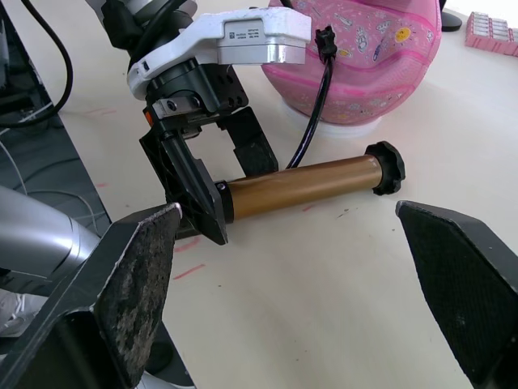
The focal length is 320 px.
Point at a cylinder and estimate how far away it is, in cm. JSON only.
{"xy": [294, 186], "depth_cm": 23.0}
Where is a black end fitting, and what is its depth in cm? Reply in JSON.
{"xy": [385, 153], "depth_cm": 25.9}
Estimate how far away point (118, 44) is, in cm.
19.1
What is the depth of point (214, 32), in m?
0.160
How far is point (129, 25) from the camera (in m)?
0.184
